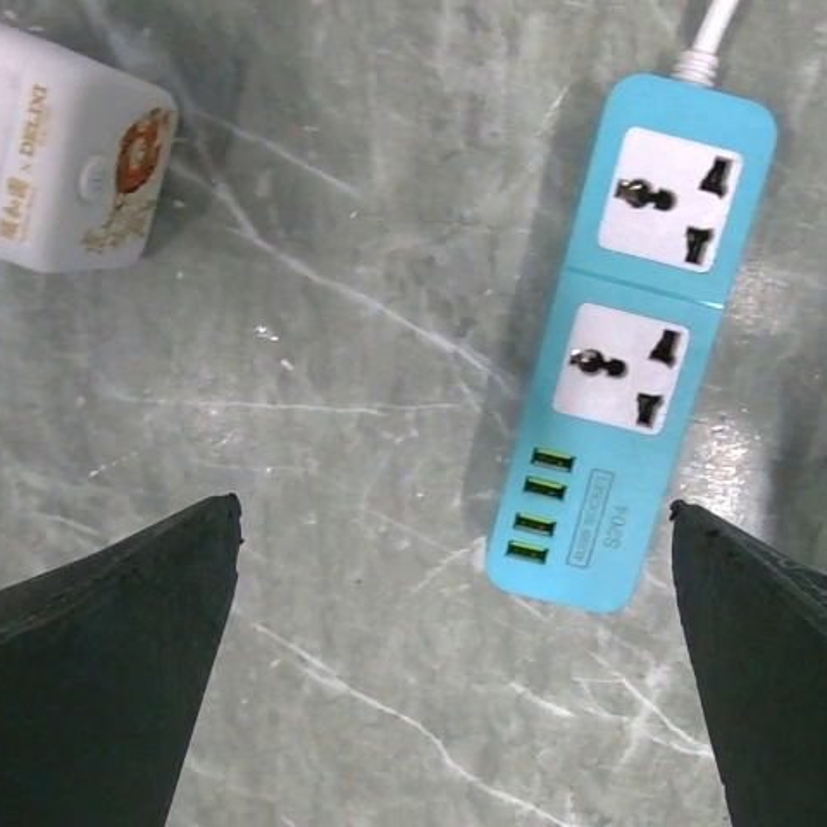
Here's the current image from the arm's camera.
### If a cursor moved straight across the picture from right to left, would it pass the pale blue power strip at (591, 469) before the small white charger at (7, 142)?
Yes

### To make space for a caption beside the small white charger at (7, 142), away from the pale blue power strip at (591, 469), should the image be padded on the left or right edge?
Left

### If detections are sorted by top-left-origin y in ascending order, which comes first, the small white charger at (7, 142) or the pale blue power strip at (591, 469)?
The small white charger

